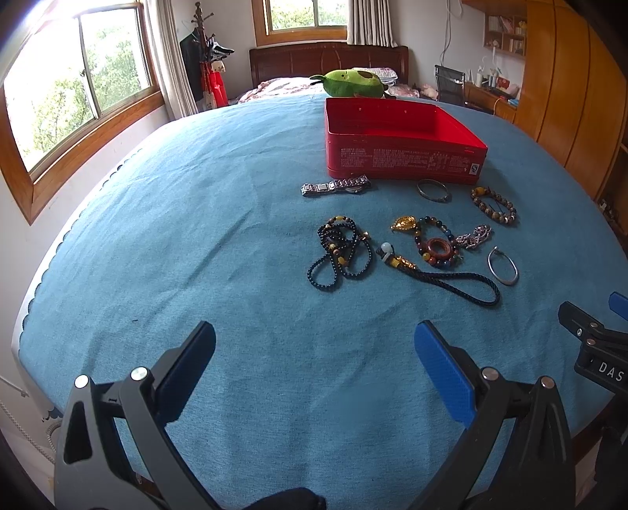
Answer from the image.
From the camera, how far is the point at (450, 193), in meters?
0.308 meters.
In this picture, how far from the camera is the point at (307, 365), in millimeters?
I'd estimate 186 millimeters.
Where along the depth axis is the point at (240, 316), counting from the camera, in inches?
It's about 8.6 inches away.
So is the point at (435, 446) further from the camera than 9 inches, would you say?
Nope.
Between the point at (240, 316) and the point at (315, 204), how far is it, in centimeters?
Best guess: 16.8 centimeters.
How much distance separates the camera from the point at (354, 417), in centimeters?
The camera is 15.6 centimeters from the point at (354, 417).
